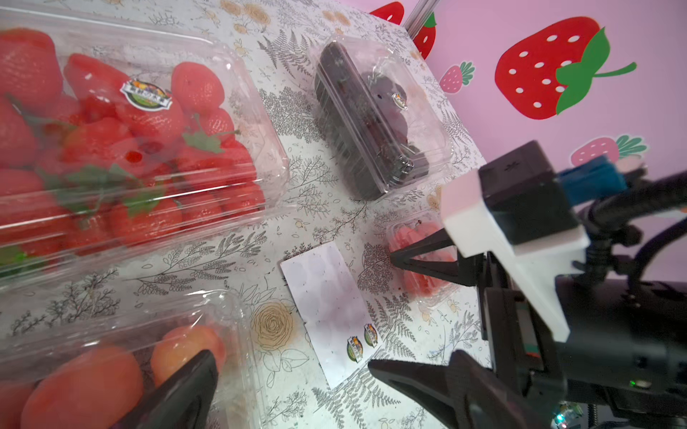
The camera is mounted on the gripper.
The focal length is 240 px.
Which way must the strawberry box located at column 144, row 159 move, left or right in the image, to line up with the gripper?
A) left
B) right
B) right

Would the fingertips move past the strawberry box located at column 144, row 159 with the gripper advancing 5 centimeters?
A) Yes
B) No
B) No

